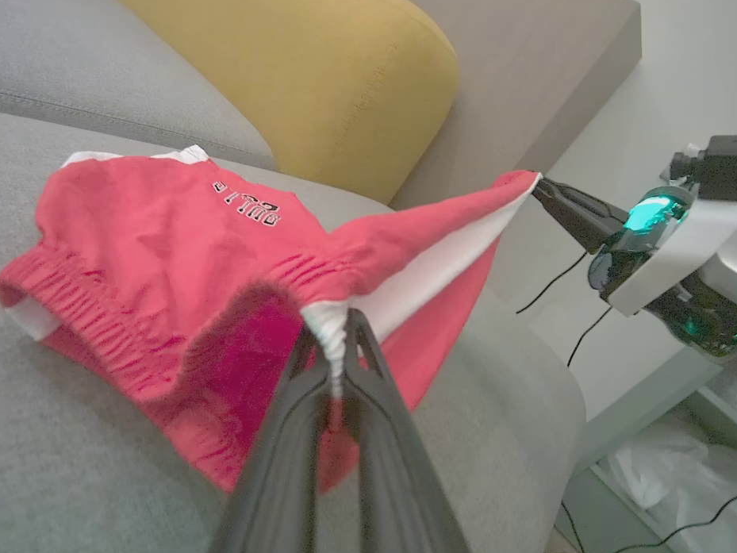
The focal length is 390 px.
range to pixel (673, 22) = 0.901 meters
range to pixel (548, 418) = 0.410 meters
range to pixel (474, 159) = 0.890 meters
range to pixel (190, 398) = 0.142 meters
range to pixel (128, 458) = 0.136 meters
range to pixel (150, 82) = 0.597 meters
